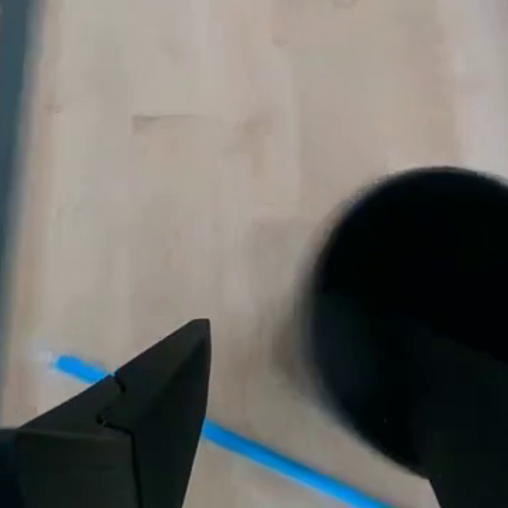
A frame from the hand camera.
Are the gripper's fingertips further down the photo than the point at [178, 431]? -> No.
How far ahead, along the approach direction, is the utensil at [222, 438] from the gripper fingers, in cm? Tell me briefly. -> About 7.5 cm, forward only.
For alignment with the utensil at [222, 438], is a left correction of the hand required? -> Yes
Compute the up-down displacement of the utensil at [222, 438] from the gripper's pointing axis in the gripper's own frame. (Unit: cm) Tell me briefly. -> Around 10.0 cm down, I think.
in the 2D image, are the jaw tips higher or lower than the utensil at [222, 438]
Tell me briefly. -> In the 2D image, the jaw tips appear higher than the utensil at [222, 438].
